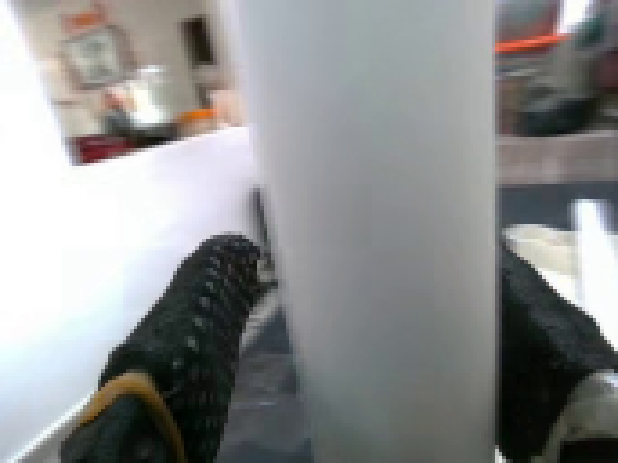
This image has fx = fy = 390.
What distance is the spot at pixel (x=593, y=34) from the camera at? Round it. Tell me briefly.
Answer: About 34 inches.
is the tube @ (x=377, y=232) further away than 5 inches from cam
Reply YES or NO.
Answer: NO.
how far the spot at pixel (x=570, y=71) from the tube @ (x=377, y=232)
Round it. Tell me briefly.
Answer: Around 43 inches, point to point.
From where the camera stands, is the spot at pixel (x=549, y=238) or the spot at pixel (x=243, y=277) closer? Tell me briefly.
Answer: Closer: the spot at pixel (x=243, y=277)
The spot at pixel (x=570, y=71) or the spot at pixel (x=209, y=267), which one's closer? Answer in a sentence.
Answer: The nearer one is the spot at pixel (x=209, y=267).
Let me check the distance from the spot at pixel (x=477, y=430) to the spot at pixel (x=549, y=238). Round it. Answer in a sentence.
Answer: It comes to 21 inches.
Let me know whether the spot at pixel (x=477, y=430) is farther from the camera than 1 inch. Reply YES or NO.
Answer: YES.
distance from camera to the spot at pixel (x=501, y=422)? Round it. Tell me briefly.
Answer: Depth: 3 inches.
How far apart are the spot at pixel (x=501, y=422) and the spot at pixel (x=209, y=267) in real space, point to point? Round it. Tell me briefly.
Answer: About 2 inches.
